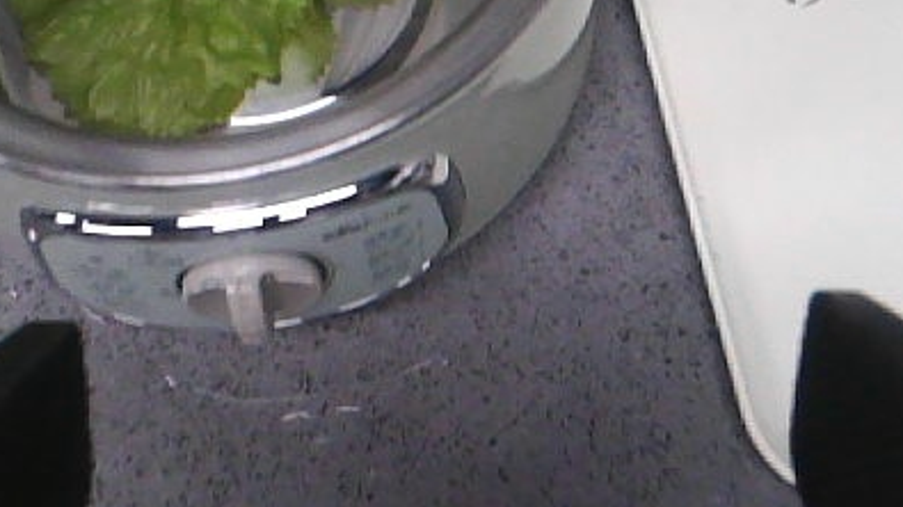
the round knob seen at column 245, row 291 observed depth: 12in
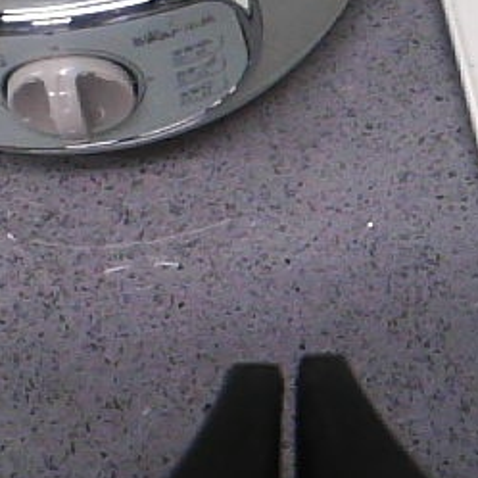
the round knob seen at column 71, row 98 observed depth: 11in
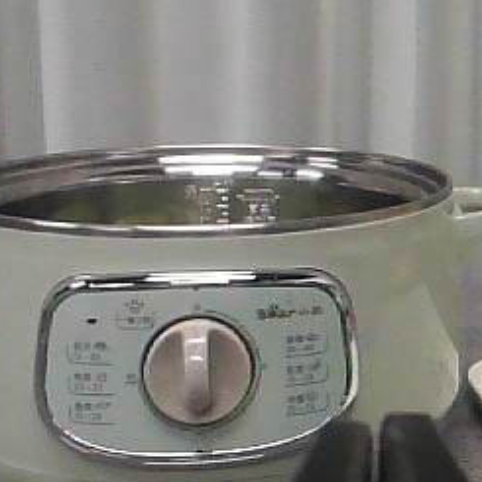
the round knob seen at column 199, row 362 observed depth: 13in
